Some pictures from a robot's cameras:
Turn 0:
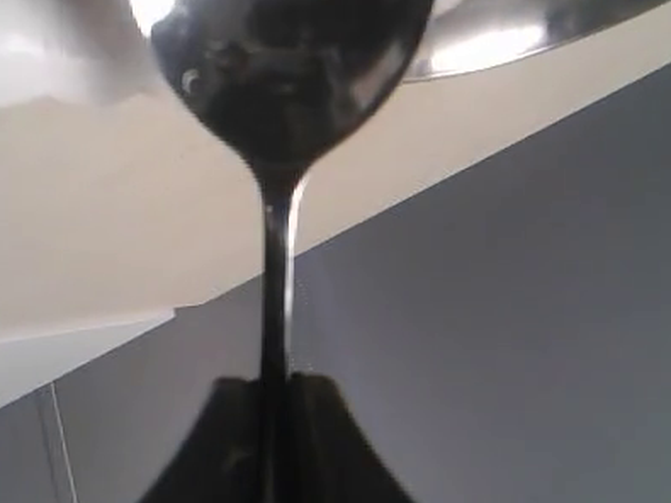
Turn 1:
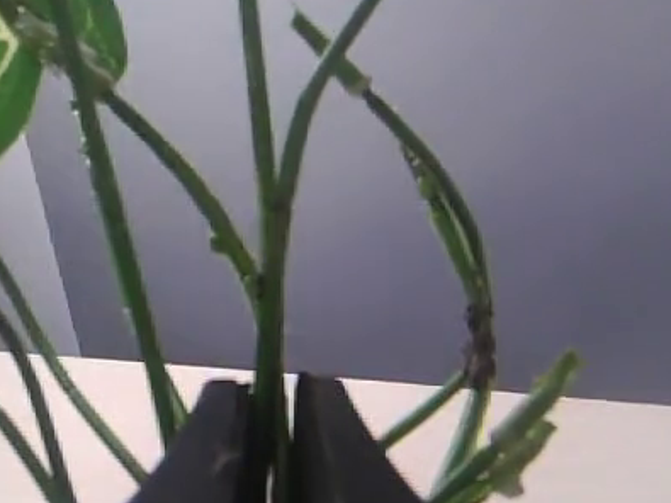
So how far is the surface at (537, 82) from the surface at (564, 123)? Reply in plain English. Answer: From the surface at (537, 82) to the surface at (564, 123) it is 0.048 meters.
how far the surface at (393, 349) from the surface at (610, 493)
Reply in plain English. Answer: Measured in 3D, the distance from the surface at (393, 349) to the surface at (610, 493) is 0.490 meters.
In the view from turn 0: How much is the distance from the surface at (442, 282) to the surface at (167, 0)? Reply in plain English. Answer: Measured in 3D, the distance from the surface at (442, 282) to the surface at (167, 0) is 0.889 meters.
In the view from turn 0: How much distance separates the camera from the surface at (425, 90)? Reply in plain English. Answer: The z-distance from the camera to the surface at (425, 90) is 0.423 meters.
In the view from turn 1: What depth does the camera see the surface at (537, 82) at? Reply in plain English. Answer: Looking through the camera, the surface at (537, 82) is about 0.822 meters away.
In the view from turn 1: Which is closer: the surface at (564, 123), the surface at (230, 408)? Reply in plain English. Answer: Of the surface at (230, 408) and the surface at (564, 123), the one nearer the lens is the surface at (230, 408).
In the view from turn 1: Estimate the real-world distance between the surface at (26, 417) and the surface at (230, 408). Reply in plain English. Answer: The 3D distance between the surface at (26, 417) and the surface at (230, 408) comes to 0.647 meters.
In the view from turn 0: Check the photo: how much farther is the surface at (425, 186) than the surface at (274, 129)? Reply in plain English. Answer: Behind the surface at (274, 129), at a greater camera distance, sits the surface at (425, 186), by 0.501 meters.
